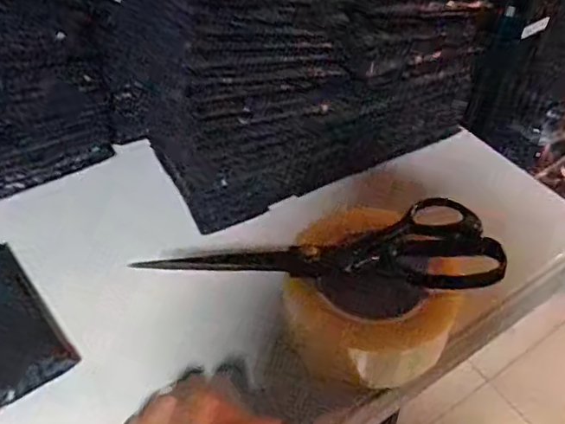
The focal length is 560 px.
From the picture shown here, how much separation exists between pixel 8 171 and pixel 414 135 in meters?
0.367

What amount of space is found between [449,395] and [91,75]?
1028 millimetres

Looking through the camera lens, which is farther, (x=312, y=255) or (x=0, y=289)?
(x=0, y=289)

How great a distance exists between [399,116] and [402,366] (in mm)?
226

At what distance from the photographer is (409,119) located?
1.655 ft

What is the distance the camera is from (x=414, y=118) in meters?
0.506

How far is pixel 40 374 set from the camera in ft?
1.254

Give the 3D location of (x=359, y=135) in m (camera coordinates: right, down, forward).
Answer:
(0.067, -0.067, 0.491)

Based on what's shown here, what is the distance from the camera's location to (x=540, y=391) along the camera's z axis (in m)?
1.328

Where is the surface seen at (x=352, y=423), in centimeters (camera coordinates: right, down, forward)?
(4.7, 14.2, 37.7)

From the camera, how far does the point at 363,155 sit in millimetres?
504

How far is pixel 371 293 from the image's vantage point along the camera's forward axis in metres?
0.375

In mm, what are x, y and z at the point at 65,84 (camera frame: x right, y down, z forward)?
(-182, -107, 472)

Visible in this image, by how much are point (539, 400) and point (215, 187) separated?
1169 millimetres

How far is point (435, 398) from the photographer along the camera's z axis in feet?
3.978

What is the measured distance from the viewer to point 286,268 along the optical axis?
0.382 meters

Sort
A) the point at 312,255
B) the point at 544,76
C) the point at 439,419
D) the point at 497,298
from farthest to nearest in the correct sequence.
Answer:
the point at 439,419 > the point at 544,76 > the point at 497,298 > the point at 312,255

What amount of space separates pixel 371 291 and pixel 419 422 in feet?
3.107

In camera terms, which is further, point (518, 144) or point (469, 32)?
point (518, 144)

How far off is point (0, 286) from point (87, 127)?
158 mm

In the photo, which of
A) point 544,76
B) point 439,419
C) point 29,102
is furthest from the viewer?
point 439,419

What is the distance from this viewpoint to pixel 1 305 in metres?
0.420
